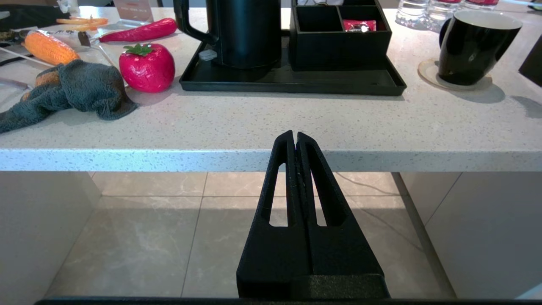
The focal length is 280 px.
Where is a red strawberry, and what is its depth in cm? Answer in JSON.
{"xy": [147, 67], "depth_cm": 39.6}
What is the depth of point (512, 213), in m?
0.758
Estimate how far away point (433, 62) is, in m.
0.533
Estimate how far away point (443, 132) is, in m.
0.376
